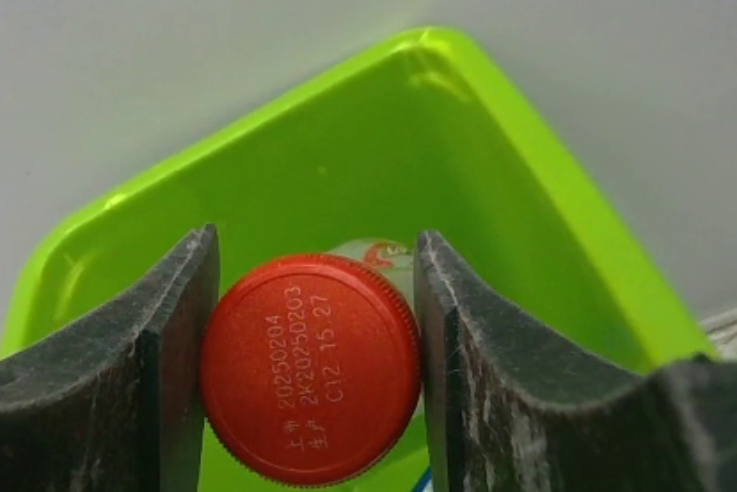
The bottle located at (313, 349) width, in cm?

approx. 3.6 centimeters

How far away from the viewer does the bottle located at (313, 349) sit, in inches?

approx. 4.5 inches

